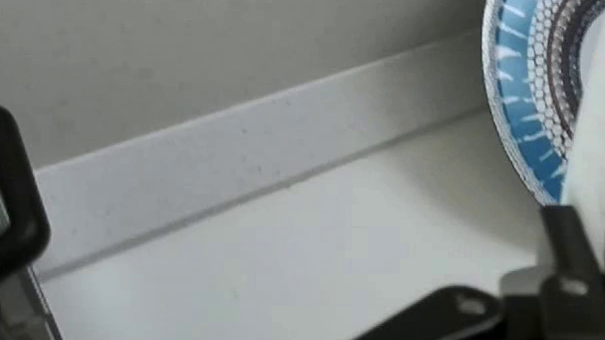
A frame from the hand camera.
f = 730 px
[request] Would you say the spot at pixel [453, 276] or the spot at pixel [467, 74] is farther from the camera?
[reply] spot at pixel [467, 74]
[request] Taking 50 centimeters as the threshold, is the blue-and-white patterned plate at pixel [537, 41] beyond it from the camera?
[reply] Yes.
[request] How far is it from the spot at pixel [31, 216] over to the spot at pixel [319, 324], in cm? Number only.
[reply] 29.4
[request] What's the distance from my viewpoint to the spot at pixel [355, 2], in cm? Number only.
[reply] 74.5
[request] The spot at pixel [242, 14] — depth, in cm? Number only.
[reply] 68.1
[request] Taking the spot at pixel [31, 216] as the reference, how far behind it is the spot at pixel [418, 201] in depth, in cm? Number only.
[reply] 29.2
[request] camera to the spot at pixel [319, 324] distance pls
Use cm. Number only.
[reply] 67.9
